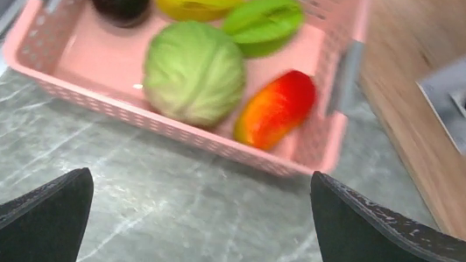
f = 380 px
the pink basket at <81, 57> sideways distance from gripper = 14 centimetres to the left
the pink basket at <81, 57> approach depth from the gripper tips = 23 centimetres
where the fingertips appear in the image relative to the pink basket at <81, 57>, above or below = below
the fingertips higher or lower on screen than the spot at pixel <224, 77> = lower
